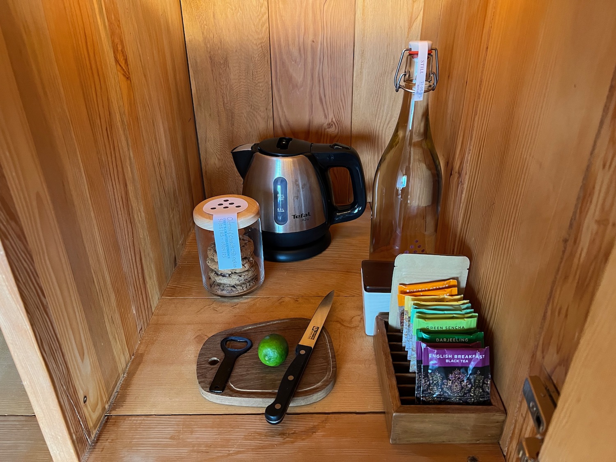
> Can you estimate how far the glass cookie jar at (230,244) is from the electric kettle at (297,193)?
153 mm
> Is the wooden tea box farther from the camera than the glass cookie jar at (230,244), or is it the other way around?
the glass cookie jar
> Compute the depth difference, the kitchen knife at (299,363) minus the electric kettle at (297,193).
-189 mm
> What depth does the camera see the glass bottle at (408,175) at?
775 mm
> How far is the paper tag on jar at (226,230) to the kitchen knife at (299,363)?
190 mm
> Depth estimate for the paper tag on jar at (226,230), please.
722 mm
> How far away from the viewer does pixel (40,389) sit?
528 mm
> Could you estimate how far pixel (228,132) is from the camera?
982 mm
